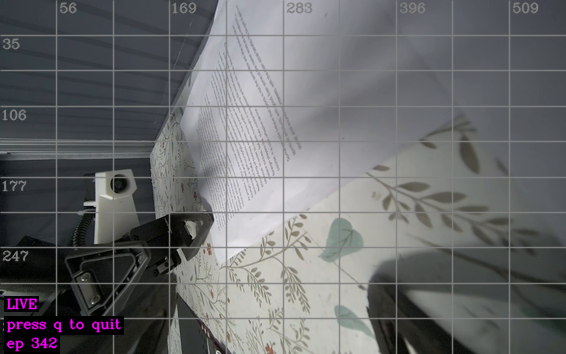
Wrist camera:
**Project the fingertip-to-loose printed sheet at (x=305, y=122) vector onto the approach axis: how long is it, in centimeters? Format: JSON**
{"estimate_cm": 6.0}

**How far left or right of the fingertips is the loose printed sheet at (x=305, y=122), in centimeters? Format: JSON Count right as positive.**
{"right_cm": 2.2}

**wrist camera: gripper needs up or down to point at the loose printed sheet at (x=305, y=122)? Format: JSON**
{"estimate": "up"}

